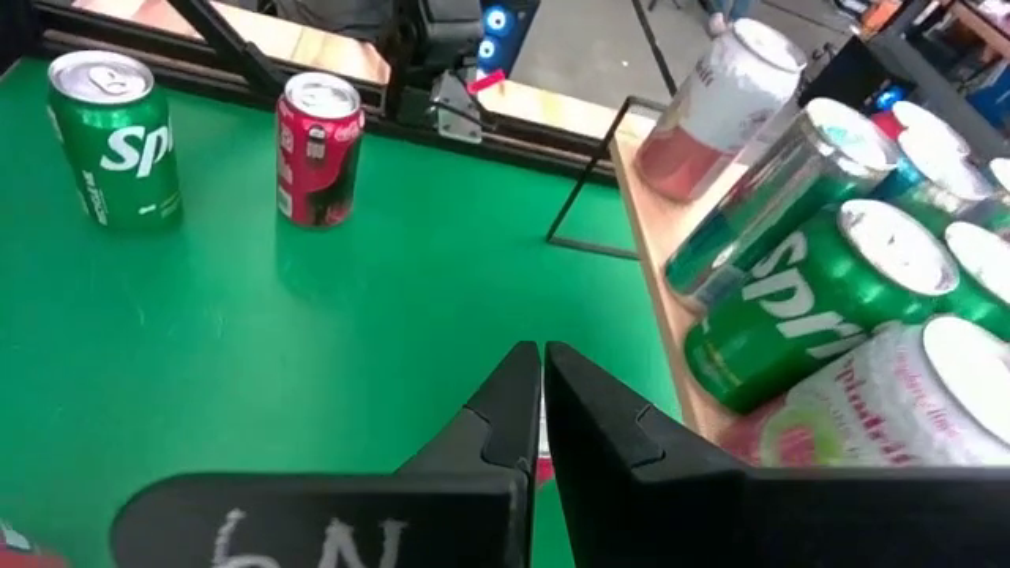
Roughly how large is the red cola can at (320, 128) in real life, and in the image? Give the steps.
Actual span ~ 12.6 cm
Opposite edges: (320, 73), (320, 226)
Apparent span = 226 - 73 = 153 px
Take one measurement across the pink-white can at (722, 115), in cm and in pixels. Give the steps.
Actual span ~ 5.8 cm
Opposite edges: (685, 83), (748, 138)
Apparent span = sqrt((748 - 685)**2 + (138 - 83)**2) = 84 px
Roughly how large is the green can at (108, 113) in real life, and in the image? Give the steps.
Actual span ~ 12.3 cm
Opposite edges: (98, 51), (128, 229)
Apparent span = sqrt((128 - 98)**2 + (229 - 51)**2) = 181 px
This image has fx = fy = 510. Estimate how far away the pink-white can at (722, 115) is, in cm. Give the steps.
Distance = focal length * actual span / apparent span = 510 * 5.8 / 84 = 35.2 cm
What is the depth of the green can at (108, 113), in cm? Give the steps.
Distance = focal length * actual span / apparent span = 510 * 12.3 / 181 = 34.7 cm
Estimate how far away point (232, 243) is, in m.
0.42
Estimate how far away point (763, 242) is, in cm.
27.9
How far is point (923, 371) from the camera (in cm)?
18.1
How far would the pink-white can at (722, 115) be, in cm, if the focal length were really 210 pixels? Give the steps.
Distance = focal length * actual span / apparent span = 210 * 5.8 / 84 = 14.5 cm
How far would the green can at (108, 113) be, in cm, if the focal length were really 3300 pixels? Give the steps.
Distance = focal length * actual span / apparent span = 3300 * 12.3 / 181 = 224.3 cm
